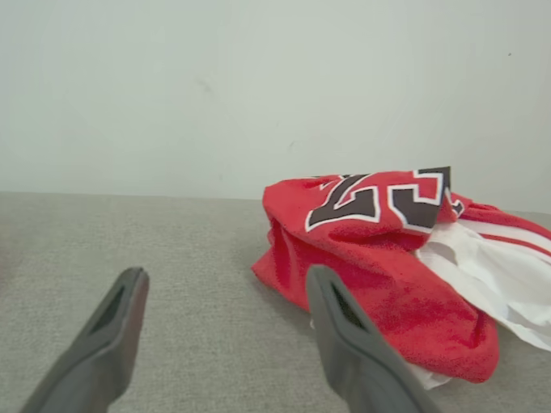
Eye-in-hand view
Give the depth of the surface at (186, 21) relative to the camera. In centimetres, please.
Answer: I'd say 58.3 centimetres.
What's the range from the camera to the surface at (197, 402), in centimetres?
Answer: Looks like 19.1 centimetres.
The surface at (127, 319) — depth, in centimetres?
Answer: Roughly 7.9 centimetres from the viewpoint.
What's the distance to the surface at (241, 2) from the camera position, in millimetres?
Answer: It's roughly 599 millimetres from the lens.
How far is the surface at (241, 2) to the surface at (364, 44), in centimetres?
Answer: Roughly 21.9 centimetres in a straight line.
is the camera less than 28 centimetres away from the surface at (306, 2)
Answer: no
